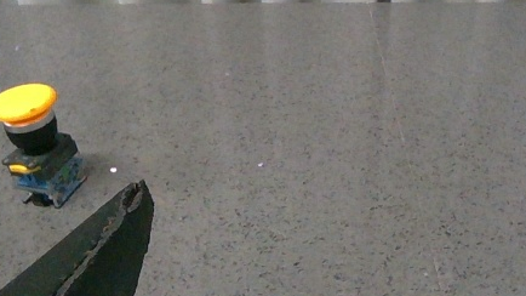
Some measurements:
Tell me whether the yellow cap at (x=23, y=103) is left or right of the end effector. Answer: left
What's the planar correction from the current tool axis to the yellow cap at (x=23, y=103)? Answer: 17.1 centimetres left and 8.5 centimetres down
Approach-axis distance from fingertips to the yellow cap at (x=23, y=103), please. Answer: about 17.0 centimetres
